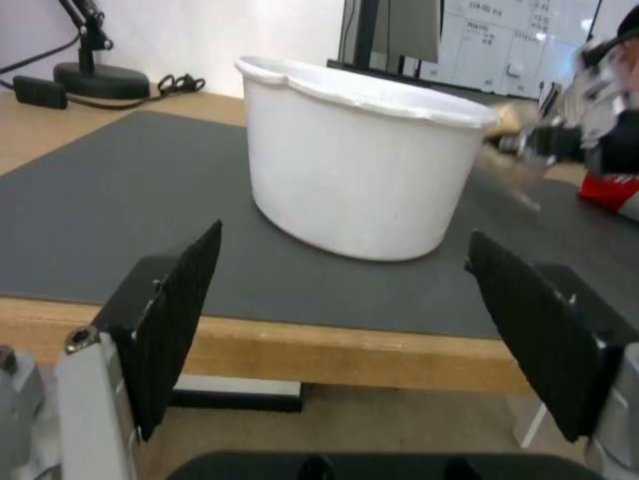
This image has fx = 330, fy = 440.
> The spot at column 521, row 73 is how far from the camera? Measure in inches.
around 110.8 in
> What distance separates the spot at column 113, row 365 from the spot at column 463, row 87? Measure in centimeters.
around 313.8 cm
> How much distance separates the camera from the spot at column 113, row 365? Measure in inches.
around 2.8 in
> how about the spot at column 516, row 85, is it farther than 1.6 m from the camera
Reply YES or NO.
YES
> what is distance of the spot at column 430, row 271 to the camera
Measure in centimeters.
around 25.3 cm
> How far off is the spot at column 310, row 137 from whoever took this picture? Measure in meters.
around 0.211 m
